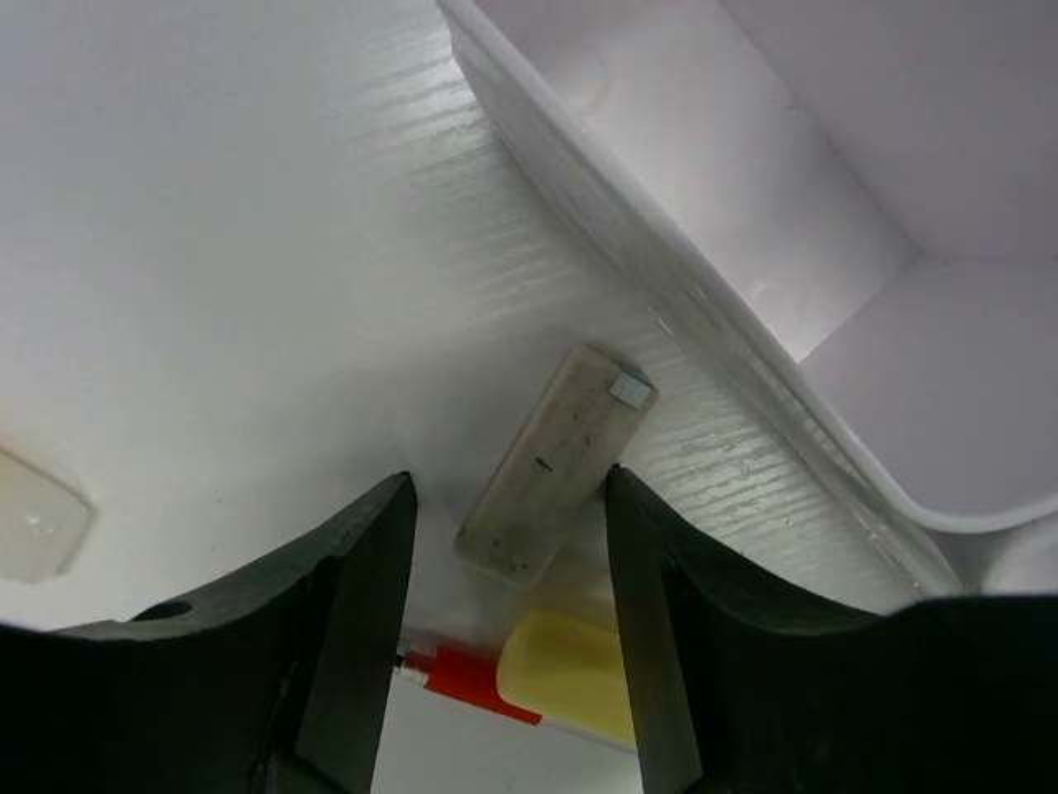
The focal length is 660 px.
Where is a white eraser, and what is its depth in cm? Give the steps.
Location: (554, 460)
Edges: (488, 569), (620, 361)
Size in the image = √((620 − 488)² + (569 − 361)²) = 246 px
Real size ≈ 5.5 cm
Depth = focal length × real size / size in the image = 660 × 5.5 / 246 = 14.8 cm
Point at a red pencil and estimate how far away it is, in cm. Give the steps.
Location: (471, 682)
Edges: (466, 703), (481, 658)
Size in the image = √((481 − 466)² + (703 − 658)²) = 47 px
Real size ≈ 1.1 cm
Depth = focal length × real size / size in the image = 660 × 1.1 / 47 = 15.4 cm
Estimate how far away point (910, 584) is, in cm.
16.0
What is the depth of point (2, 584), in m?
0.156
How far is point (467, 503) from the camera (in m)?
0.153
